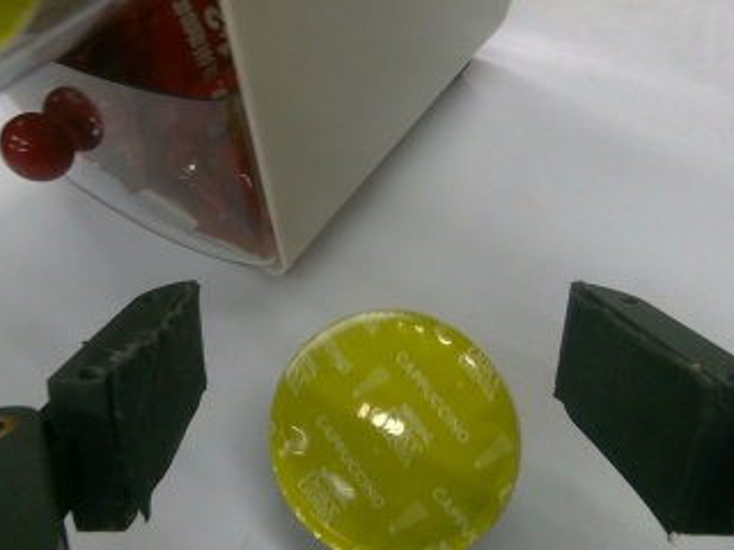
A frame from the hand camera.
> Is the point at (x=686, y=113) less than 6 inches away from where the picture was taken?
no
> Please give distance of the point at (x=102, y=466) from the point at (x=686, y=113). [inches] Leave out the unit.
9.6
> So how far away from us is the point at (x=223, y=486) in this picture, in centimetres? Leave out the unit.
13.2
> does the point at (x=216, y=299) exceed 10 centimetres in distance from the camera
yes
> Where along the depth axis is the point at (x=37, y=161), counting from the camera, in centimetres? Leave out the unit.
11.9
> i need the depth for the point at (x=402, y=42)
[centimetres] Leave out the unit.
14.2
